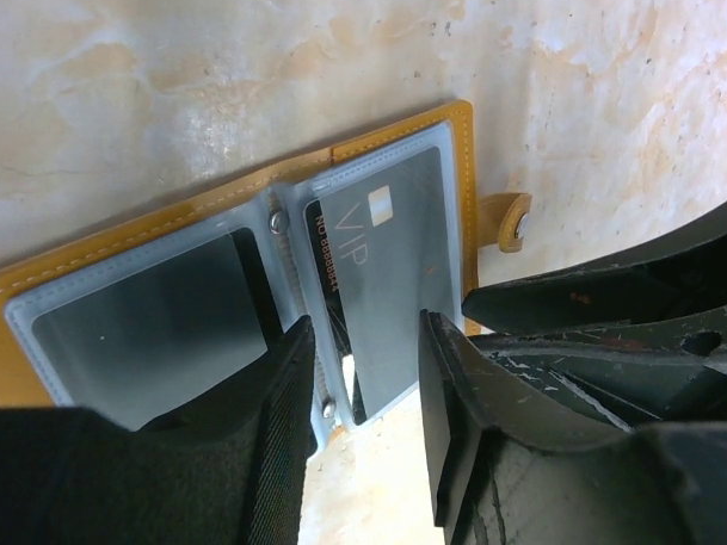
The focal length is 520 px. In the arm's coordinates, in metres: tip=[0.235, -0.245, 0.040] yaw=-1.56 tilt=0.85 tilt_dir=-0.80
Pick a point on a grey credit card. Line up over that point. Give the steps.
Grey credit card: pixel (384, 246)
Where the gripper would land: (341, 308)
Offset right in the picture: about 0.016 m
Offset up in the picture: about 0.018 m
Picture right, in the arm's axes = (cos(yaw), sin(yaw)) = (cos(-1.56), sin(-1.56)) = (0.011, -1.000)
Picture up, in the arm's axes = (-sin(yaw), cos(yaw)) = (1.000, 0.011)
Move = offset right * picture right + offset up * picture up = 0.016 * (0.011, -1.000) + 0.018 * (1.000, 0.011) = (0.018, -0.016) m
Goal = tip + move = (0.235, -0.245) + (0.018, -0.016) = (0.253, -0.261) m
Length of the move = sqrt(0.018^2 + (-0.016)^2) = 0.024 m
Lined up already (within 0.02 m)? 0.024 >= 0.02, so no
